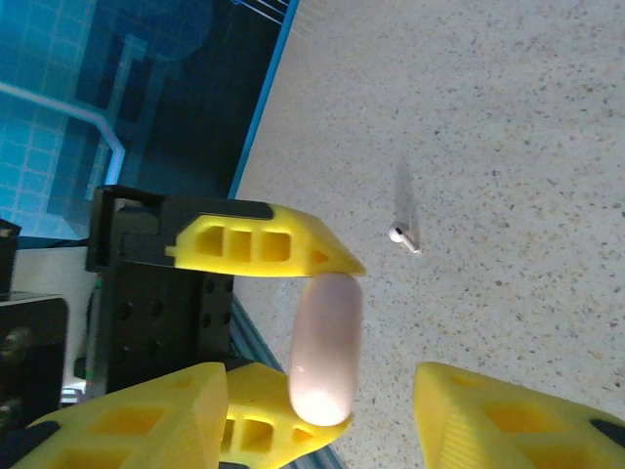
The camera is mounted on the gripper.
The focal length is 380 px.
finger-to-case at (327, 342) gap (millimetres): 19
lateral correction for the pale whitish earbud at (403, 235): right
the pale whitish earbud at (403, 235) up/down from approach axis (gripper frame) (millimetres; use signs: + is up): -59
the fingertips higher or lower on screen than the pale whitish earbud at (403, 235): lower
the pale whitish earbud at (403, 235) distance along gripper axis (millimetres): 202
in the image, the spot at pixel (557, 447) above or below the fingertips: below
